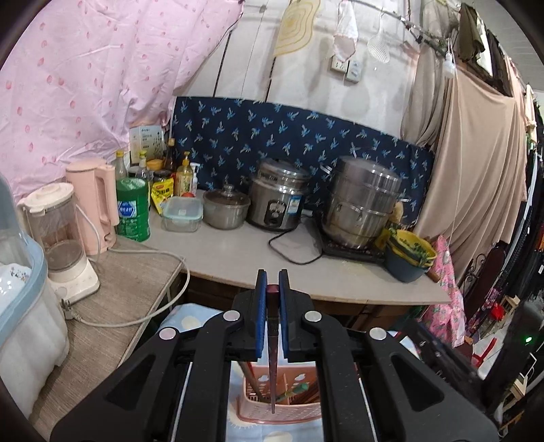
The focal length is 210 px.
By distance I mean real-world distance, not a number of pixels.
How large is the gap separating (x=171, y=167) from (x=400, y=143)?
1162 mm

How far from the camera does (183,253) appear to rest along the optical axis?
0.594 meters

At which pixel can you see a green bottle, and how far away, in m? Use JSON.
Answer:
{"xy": [133, 211], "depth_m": 0.517}

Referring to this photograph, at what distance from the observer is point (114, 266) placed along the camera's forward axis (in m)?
0.418

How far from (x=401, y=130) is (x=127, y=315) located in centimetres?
145.9

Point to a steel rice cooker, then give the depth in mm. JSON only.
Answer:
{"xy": [279, 193], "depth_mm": 775}

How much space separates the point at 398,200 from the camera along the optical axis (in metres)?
0.851

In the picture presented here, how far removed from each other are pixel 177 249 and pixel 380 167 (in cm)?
75.3

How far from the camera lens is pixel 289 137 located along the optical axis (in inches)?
37.14

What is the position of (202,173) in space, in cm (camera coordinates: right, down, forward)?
(-37.8, -25.4, 107.0)

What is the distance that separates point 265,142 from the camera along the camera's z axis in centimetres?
96.5

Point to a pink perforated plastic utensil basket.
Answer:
(290, 412)

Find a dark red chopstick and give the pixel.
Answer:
[272, 367]

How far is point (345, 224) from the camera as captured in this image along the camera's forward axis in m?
0.735

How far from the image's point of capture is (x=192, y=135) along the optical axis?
97.4cm

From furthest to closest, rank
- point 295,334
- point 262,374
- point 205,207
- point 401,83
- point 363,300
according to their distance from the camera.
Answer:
point 401,83 > point 205,207 > point 363,300 > point 262,374 > point 295,334

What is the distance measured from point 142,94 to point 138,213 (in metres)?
0.519

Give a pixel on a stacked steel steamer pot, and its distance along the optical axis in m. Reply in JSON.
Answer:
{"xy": [363, 201], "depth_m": 0.679}

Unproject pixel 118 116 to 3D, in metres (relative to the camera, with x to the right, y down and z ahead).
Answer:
(-0.573, -0.387, 0.548)

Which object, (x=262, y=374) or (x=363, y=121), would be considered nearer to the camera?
(x=262, y=374)

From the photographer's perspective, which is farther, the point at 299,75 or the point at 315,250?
the point at 299,75

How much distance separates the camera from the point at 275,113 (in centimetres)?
89.9

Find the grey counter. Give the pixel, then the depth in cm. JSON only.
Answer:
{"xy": [237, 251], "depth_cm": 67.9}
